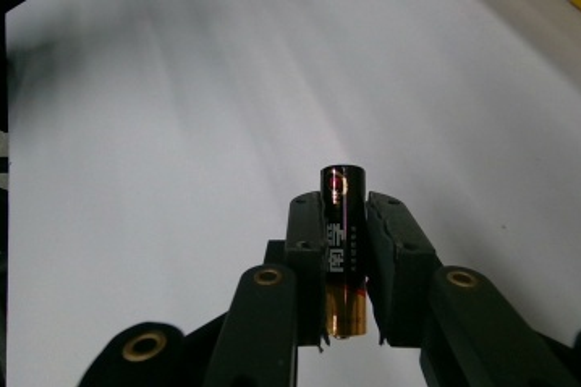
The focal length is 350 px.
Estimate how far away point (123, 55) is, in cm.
27.0
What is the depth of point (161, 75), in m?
0.25
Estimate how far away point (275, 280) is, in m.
0.07
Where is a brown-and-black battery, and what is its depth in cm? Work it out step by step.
Position in the image: (343, 188)
Opposite edges: (342, 165), (348, 335)
Span in pixels = √((348 − 342)² + (335 − 165)²) = 170 px
Actual span ≈ 4.4 cm
Distance = focal length × actual span ÷ span in pixels = 350 × 4.4 ÷ 170 = 9.1 cm
